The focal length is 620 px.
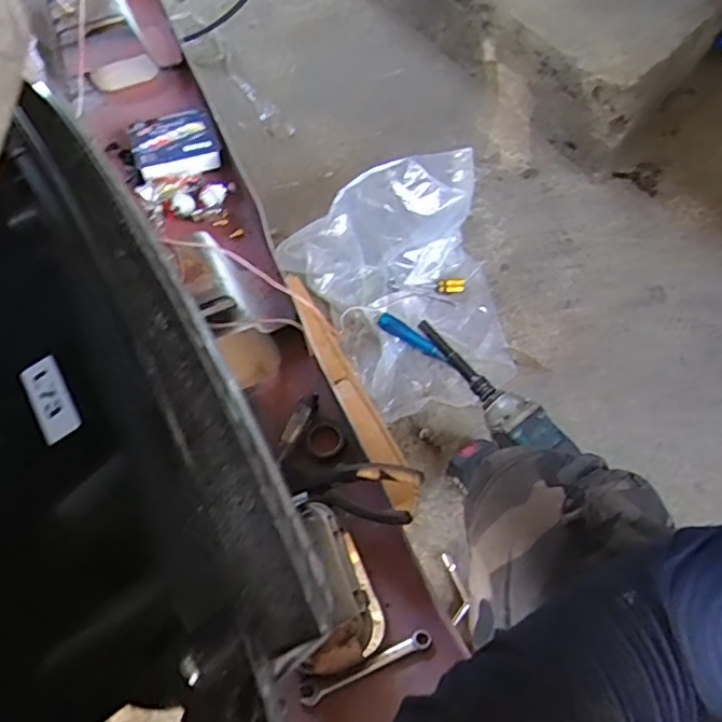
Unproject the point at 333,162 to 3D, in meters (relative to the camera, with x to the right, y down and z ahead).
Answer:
(-0.054, -0.388, 1.216)

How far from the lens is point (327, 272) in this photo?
1.017 meters

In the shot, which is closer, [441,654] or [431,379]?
[441,654]

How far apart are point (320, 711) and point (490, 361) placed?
58.0cm

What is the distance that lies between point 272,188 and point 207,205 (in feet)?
0.947

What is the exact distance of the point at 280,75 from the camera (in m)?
1.317

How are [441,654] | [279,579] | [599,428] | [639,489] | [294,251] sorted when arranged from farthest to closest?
1. [294,251]
2. [599,428]
3. [441,654]
4. [639,489]
5. [279,579]

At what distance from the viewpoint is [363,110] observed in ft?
4.372

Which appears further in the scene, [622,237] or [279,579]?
[622,237]

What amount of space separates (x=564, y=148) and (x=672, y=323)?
0.396m

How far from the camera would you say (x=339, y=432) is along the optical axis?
712 mm

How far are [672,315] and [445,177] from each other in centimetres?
44.9

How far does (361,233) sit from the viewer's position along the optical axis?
1029 millimetres

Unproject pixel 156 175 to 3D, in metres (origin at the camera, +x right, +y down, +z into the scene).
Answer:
(-0.290, -0.264, 0.884)

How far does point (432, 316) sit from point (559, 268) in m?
0.252

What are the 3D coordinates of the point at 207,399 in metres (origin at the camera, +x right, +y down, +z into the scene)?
(-0.035, 0.009, 0.143)

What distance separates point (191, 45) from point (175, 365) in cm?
140.5

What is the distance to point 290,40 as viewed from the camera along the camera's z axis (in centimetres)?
137.2

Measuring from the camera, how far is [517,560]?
0.466 m

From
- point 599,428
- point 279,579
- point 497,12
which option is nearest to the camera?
point 279,579

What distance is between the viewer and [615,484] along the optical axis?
1.586ft

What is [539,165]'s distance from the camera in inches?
47.15

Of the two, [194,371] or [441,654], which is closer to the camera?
[194,371]
